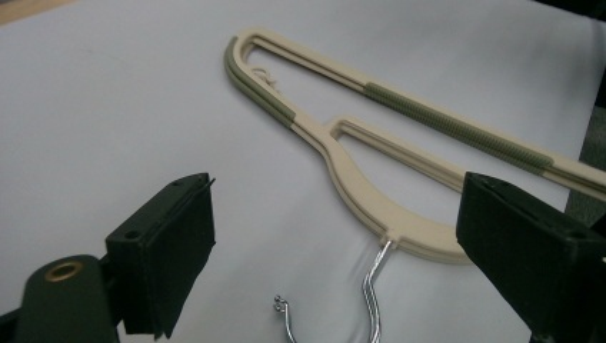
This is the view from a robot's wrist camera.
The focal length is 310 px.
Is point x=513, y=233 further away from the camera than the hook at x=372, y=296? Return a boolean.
false
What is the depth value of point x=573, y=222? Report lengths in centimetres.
6.8
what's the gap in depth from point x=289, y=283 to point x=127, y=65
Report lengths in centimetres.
10.6
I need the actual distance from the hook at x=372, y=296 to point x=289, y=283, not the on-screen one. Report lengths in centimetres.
4.6
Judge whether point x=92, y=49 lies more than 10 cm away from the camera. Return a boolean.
true
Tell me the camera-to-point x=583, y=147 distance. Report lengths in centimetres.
25.3
